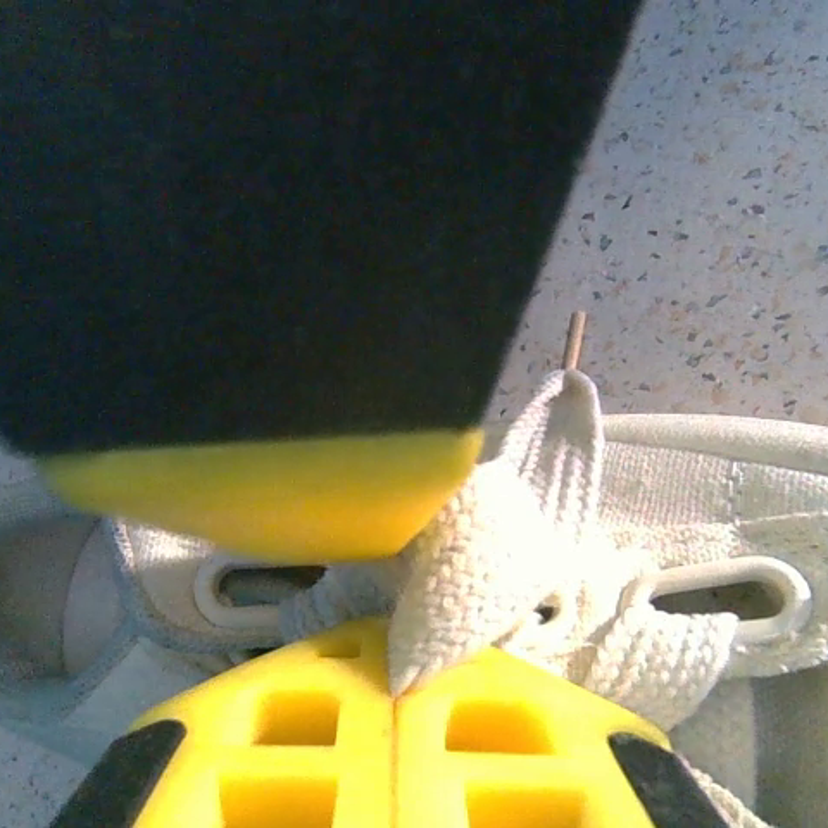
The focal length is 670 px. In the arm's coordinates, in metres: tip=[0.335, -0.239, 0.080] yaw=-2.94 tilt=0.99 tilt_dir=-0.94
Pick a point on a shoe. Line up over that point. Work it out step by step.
Shoe: pixel (802, 520)
Going straight down, the gripper lands at: (563, 671)
Gap right in the picture ≈ 0.052 m
Gap up in the picture ≈ 0.018 m
Picture right, in the arm's axes = (cos(yaw), sin(yaw)) = (cos(-2.94), sin(-2.94)) = (-0.980, -0.200)
Picture up, in the arm's axes = (-sin(yaw), cos(yaw)) = (0.200, -0.980)
Move = gap right × picture right + gap up × picture up = 0.052 × (-0.980, -0.200) + 0.018 × (0.200, -0.980) = (-0.047, -0.028) m
Goal = tip + move = (0.335, -0.239) + (-0.047, -0.028) = (0.288, -0.267) m
Length of the move = √((-0.047)² + (-0.028)²) = 0.055 m
Lined up before the move (within 0.02 m)? 0.055 ≥ 0.02, so no
